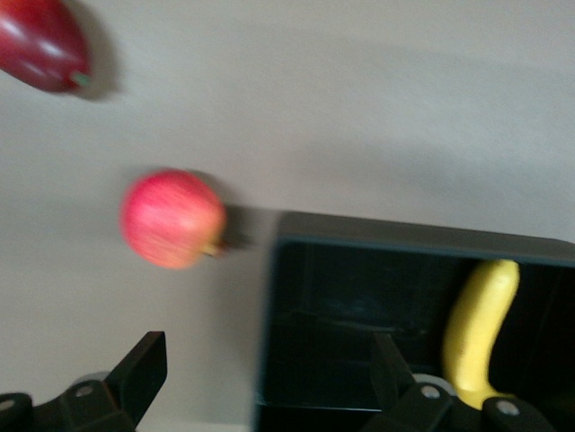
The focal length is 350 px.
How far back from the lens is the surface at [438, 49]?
295mm or so.
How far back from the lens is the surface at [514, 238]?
331mm or so.
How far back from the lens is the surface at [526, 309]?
361mm or so.
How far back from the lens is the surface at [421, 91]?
303mm or so.
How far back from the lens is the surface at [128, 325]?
347mm or so.
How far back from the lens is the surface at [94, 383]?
108mm or so.
